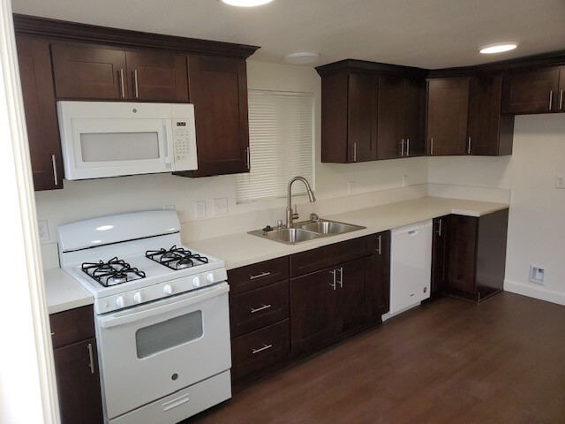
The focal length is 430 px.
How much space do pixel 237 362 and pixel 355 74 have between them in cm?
236

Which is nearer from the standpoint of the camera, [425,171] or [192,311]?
[192,311]

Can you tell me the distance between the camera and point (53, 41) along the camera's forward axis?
210cm

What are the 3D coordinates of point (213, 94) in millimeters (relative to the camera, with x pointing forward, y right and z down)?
(2676, -430, -731)

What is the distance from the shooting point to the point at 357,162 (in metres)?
3.64

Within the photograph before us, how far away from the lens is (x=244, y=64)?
2805 millimetres

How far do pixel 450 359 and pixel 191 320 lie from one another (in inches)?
71.8

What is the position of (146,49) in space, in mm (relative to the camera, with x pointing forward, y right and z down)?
(2389, -750, -896)

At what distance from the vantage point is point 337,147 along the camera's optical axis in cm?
360

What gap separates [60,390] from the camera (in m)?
1.99

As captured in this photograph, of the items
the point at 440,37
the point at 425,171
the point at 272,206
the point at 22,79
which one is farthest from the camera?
the point at 425,171

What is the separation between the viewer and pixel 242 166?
288cm

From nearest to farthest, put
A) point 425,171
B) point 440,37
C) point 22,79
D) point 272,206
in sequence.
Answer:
point 22,79 → point 440,37 → point 272,206 → point 425,171

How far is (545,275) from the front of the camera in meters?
3.96

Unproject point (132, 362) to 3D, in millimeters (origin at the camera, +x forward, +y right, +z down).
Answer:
(2111, -732, 736)

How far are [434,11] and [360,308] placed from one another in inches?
82.4

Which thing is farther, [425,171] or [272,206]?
[425,171]

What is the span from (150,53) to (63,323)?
58.2 inches

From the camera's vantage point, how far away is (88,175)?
2215mm

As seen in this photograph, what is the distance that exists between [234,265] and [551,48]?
278 centimetres

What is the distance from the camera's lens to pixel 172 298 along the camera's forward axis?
2.21 metres

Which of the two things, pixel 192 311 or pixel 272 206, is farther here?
pixel 272 206

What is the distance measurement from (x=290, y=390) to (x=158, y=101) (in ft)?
6.24
